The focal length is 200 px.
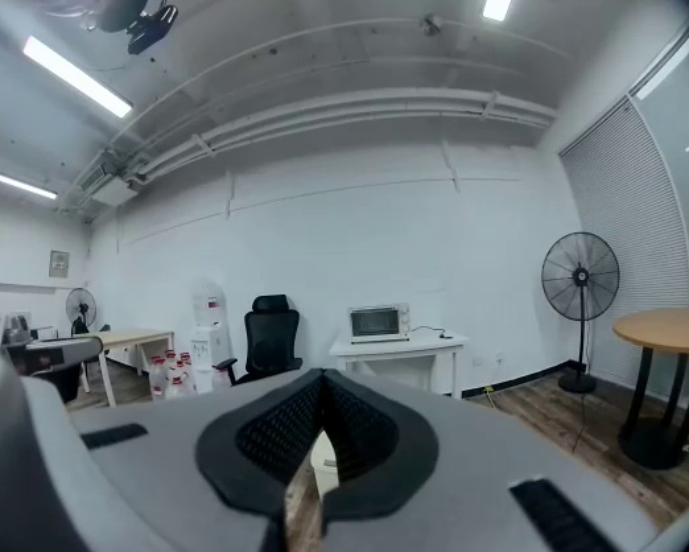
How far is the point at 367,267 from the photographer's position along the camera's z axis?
180.4 centimetres

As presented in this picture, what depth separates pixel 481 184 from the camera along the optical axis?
1.763 m

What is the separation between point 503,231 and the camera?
5.589 ft

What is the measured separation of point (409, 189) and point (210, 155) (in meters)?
2.165

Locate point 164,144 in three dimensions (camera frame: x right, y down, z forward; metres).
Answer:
(-2.607, -1.955, 1.911)

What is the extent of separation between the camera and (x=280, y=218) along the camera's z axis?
1.924 m

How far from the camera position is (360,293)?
179.1cm

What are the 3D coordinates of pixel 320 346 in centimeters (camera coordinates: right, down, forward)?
(-22.2, 66.1, 178.8)

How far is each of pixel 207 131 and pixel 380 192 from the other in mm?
1846

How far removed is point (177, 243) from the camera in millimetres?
2042

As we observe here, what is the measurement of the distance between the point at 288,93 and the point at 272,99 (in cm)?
21.5

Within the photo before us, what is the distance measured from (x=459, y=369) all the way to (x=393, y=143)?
7.104ft

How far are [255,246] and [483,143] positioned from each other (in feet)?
9.228

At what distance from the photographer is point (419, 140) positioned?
187.5 cm

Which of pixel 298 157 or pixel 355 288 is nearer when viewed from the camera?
pixel 355 288

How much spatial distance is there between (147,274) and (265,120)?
2.602 meters

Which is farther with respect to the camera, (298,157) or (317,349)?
(298,157)

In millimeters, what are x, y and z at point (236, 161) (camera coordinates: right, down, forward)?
(-1325, -1442, 2073)

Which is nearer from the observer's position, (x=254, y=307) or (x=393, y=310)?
(x=393, y=310)

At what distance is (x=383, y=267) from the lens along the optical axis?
1.792m

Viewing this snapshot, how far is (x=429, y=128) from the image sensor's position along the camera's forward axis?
1.879m
